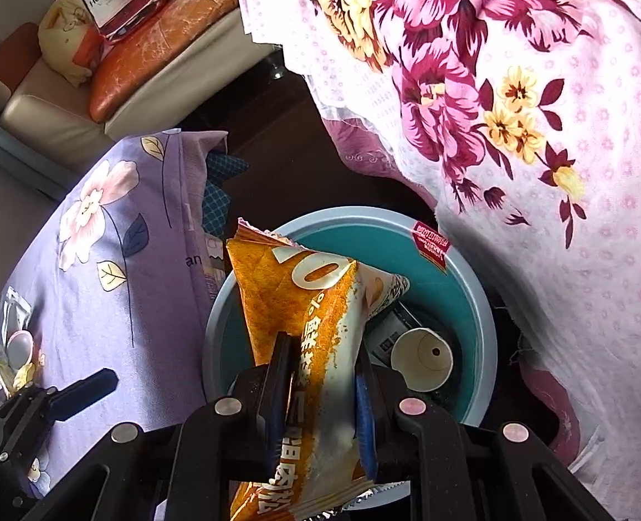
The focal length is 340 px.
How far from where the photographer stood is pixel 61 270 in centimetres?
34.0

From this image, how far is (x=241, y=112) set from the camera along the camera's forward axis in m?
1.139

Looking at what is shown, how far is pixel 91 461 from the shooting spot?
5.3cm

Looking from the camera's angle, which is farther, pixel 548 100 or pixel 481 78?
pixel 481 78

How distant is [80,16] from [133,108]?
23.04 inches

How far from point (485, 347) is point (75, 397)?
0.270 m

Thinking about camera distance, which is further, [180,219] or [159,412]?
[180,219]

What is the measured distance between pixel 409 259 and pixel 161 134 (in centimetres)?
35.3

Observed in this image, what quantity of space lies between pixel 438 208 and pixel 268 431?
27.2 cm

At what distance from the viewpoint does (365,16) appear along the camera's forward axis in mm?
221

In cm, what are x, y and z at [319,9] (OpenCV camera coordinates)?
(-0.1, -25.7, 28.0)

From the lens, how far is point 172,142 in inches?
15.71

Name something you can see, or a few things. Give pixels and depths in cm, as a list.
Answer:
- orange snack bag [318, 321]: 10.8 cm

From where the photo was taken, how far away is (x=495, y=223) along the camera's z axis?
0.217 meters

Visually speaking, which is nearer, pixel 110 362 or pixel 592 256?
pixel 592 256

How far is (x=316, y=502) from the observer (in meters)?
0.090

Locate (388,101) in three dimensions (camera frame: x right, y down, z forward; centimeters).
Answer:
(6.5, -15.1, 29.6)

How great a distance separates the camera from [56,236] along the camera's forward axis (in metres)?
0.389
